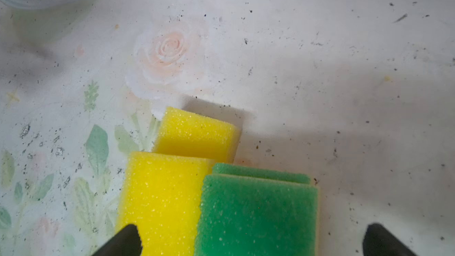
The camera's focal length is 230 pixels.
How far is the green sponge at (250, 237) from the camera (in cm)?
13.3
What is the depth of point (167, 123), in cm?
20.6
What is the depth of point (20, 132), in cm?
28.9
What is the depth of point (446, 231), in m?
0.154
